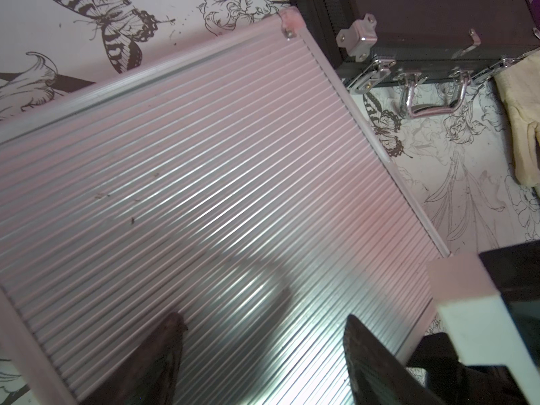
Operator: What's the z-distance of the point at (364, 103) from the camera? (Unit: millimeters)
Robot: 244 mm
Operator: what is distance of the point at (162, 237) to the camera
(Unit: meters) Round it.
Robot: 0.11 m
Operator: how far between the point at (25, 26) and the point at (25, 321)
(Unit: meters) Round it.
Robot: 0.18 m
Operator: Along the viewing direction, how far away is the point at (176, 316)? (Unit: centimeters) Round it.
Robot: 9 cm
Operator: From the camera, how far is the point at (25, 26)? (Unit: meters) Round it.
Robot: 0.15 m
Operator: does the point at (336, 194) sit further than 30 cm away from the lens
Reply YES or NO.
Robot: NO
